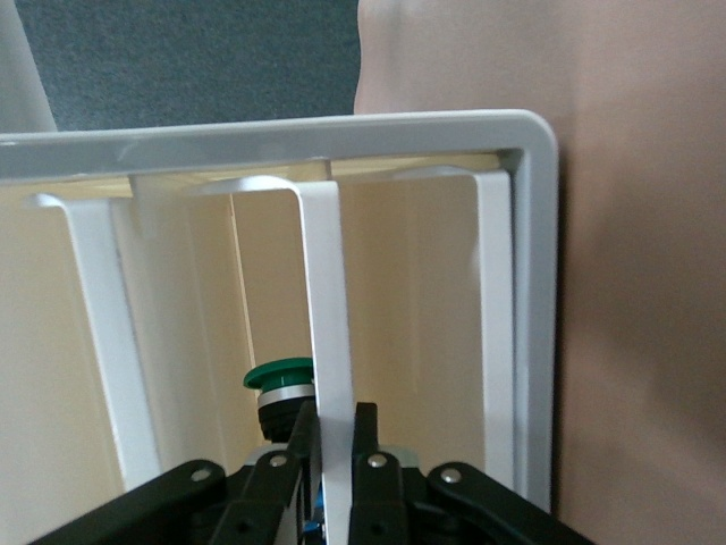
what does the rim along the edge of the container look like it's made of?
it looks like smooth plastic.
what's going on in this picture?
a black gripper is reaching around a white divider in a pale, grey-rimmed container, with a round green-topped object right beside it.
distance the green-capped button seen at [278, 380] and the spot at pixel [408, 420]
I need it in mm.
127 millimetres
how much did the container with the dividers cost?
there's no way to tell its price from the photo.
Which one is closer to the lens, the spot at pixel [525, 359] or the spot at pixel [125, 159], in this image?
the spot at pixel [125, 159]
